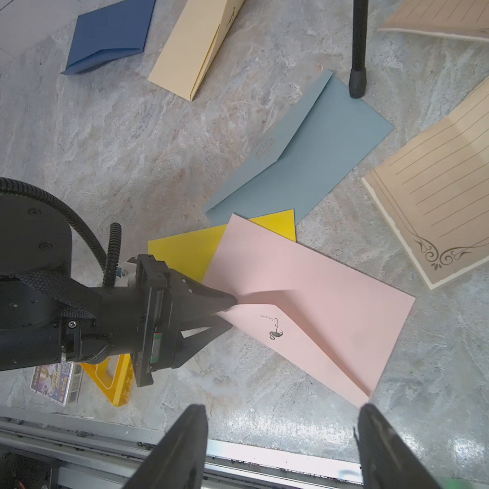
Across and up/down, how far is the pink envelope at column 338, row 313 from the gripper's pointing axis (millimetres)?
You'd move 59 mm right and 83 mm down.
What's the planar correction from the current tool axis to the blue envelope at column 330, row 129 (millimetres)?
You'd move 56 mm right and 72 mm up.
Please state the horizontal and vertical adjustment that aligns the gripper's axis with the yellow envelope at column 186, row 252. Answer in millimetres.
Go 126 mm left and 67 mm down.
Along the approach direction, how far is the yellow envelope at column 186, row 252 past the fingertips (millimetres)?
267 mm in the pointing direction.
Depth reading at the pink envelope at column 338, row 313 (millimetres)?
About 280 mm from the camera.
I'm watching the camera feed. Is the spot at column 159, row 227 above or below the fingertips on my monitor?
The spot at column 159, row 227 appears above the fingertips in the picture.
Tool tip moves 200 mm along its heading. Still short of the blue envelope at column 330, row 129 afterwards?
yes
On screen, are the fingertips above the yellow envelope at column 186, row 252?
No.
